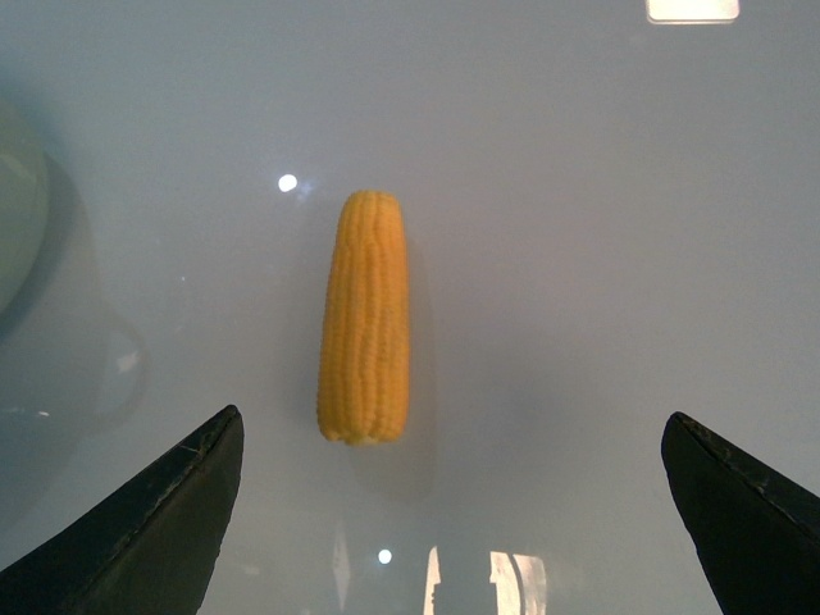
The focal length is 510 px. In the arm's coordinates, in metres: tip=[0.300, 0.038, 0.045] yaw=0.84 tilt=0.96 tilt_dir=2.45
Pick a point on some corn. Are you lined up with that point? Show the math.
Corn: at (365, 322)
Spot straight below the gripper: (443, 506)
Offset right in the image ~ -0.040 m
Offset up in the image ~ 0.086 m
Image right, in the arm's axes = (cos(yaw), sin(yaw)) = (cos(0.84), sin(0.84)) = (0.667, 0.745)
Image up, in the arm's axes = (-sin(yaw), cos(yaw)) = (-0.745, 0.667)
Move = offset right * image right + offset up * image up = -0.040 * (0.667, 0.745) + 0.086 * (-0.745, 0.667) = (-0.091, 0.028) m
Goal = tip + move = (0.300, 0.038) + (-0.091, 0.028) = (0.209, 0.066) m
Distance to move = sqrt((-0.091)**2 + 0.028**2) = 0.095 m
Lined up (within 0.02 m)? 0.095 >= 0.02, so no
